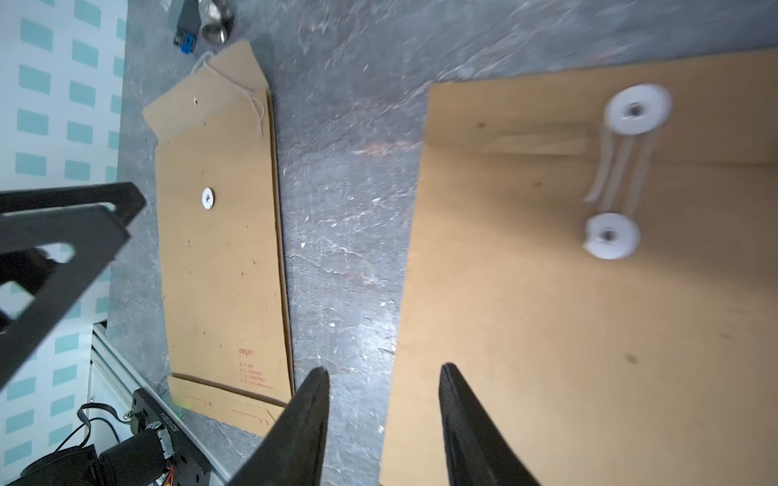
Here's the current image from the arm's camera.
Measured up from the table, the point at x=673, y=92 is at 0.0 centimetres.
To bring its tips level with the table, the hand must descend 11.5 centimetres.
